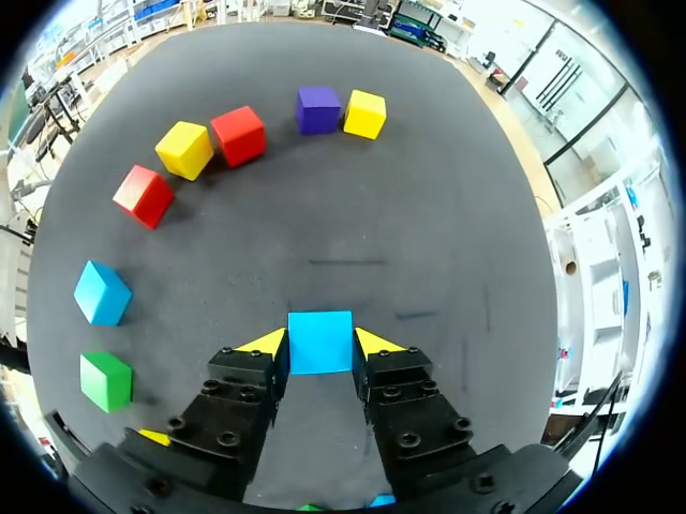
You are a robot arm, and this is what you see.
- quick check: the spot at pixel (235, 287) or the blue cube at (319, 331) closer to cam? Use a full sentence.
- Between the spot at pixel (235, 287) and the blue cube at (319, 331), the one that comes first in depth is the blue cube at (319, 331).
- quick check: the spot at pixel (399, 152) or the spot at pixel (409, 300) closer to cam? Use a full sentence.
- Between the spot at pixel (399, 152) and the spot at pixel (409, 300), the one that comes first in depth is the spot at pixel (409, 300).
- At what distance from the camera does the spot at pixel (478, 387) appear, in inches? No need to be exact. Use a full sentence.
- The depth at the spot at pixel (478, 387) is 5 inches.
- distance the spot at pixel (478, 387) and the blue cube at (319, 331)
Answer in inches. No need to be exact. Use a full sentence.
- The distance from the spot at pixel (478, 387) to the blue cube at (319, 331) is 6 inches.
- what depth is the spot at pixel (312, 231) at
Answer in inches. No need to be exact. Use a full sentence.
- The z-distance from the camera to the spot at pixel (312, 231) is 6 inches.
